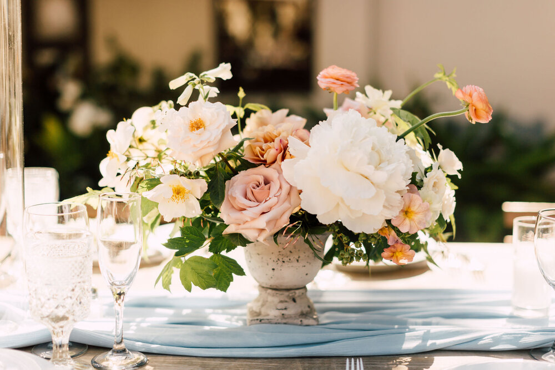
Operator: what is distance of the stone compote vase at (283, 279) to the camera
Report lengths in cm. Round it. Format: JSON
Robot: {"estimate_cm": 109}
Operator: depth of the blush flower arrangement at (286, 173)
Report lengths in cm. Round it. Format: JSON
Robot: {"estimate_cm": 98}
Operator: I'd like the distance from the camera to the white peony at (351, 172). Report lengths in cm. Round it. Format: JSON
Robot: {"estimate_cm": 94}
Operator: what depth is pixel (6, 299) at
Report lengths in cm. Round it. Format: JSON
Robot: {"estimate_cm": 106}
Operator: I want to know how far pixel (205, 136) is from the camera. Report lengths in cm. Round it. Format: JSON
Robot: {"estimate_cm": 98}
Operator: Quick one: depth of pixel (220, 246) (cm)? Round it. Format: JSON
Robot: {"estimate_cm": 103}
